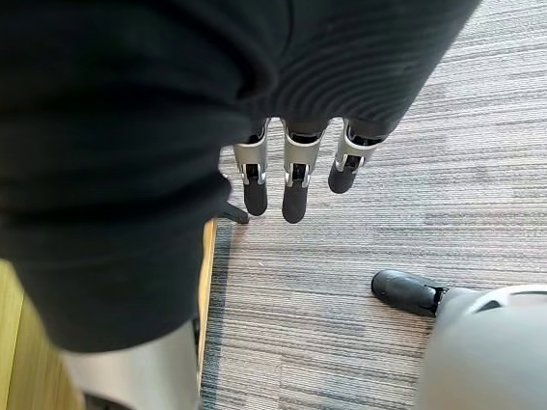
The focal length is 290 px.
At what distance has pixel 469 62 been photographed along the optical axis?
55.0 centimetres

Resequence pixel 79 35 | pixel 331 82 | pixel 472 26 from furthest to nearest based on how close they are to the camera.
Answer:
pixel 472 26, pixel 331 82, pixel 79 35

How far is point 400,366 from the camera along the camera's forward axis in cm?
47.9

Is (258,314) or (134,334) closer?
(134,334)

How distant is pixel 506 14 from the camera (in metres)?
0.546

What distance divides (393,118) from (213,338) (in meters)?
0.629

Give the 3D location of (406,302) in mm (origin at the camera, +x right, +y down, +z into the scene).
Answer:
(224, 164, 475)

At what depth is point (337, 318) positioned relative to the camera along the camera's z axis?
53.1 centimetres

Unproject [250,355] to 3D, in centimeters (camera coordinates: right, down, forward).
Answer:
(-4.7, 31.0, 57.5)

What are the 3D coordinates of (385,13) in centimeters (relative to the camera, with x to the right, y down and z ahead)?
(1.9, -3.3, 5.2)

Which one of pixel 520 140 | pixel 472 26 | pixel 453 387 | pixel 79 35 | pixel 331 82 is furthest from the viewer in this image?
pixel 472 26

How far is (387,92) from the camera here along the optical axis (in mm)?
77

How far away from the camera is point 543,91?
49.6cm

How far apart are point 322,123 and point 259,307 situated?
546 mm

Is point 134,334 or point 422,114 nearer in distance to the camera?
point 134,334

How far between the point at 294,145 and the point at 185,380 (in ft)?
0.326

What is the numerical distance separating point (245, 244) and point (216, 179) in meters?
0.585

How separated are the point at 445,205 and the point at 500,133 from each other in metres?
0.153

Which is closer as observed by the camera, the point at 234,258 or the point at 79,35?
the point at 79,35

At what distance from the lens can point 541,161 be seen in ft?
1.555

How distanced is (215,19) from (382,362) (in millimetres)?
576

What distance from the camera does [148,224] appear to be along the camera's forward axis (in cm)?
4.7

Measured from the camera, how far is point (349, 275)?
54.0cm
